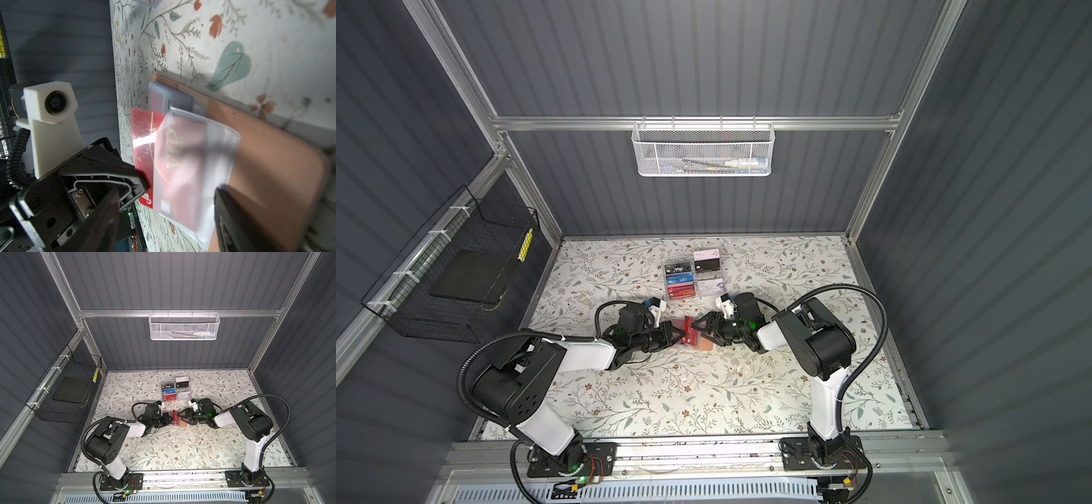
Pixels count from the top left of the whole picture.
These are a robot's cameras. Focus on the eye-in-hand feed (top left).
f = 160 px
1. Q: lateral offset of the red credit card at pixel (x=143, y=141) from the end effector's fingertips. Measure in cm.
Left 1.6 cm
2. Robot, how far forward along the gripper's axis is the red credit card at pixel (x=143, y=141) from your fingertips (cm)?
Around 3.1 cm
